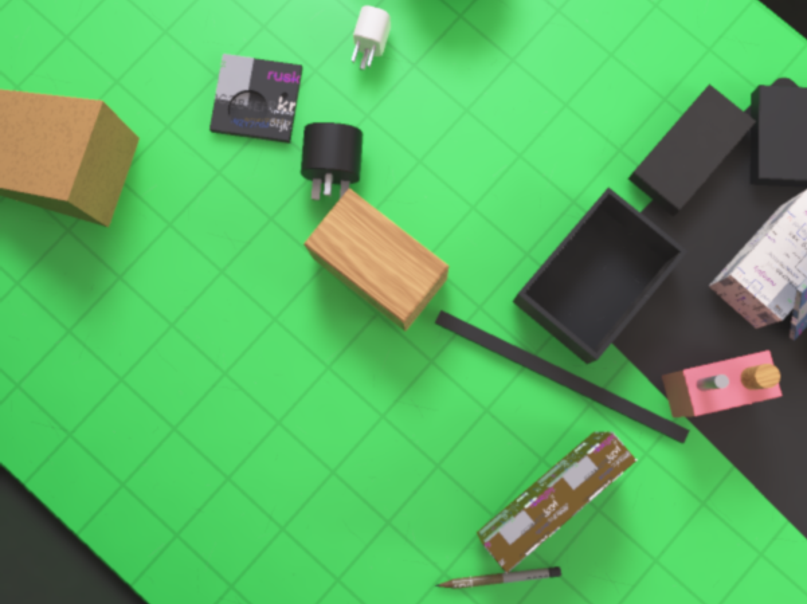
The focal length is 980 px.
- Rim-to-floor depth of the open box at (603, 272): 4.3 centimeters
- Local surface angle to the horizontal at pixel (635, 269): 0 deg
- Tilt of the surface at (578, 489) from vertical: 90 deg
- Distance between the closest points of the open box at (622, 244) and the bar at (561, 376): 1.2 centimeters
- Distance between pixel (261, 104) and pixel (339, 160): 9.7 centimeters
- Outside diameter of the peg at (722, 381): 0.9 centimeters
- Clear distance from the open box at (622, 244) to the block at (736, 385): 4.9 centimeters
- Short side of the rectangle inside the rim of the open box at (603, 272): 6.7 centimeters
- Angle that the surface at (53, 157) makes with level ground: 30 deg
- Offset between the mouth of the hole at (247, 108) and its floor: 0.6 centimeters
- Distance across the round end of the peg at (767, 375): 1.6 centimeters
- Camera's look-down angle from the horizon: 82 deg
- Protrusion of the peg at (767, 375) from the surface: 3.2 centimeters
